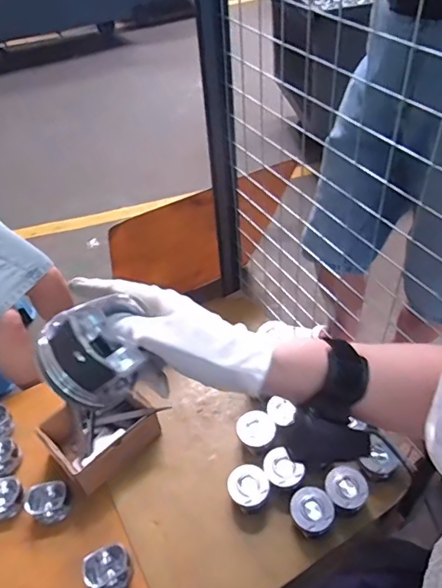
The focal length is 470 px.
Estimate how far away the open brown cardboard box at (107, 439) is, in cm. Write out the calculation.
Edges: (58, 465), (146, 399)
True size ≈ 22.7 cm
Size in the image = √((146 - 58)² + (465 - 399)²) = 110 px
Depth = focal length × true size / size in the image = 470 × 22.7 / 110 = 97.0 cm
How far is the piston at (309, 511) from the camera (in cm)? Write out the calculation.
Edges: (312, 486), (312, 537)
True size ≈ 9.1 cm
Size in the image = 537 - 486 = 51 px
Depth = focal length × true size / size in the image = 470 × 9.1 / 51 = 83.9 cm
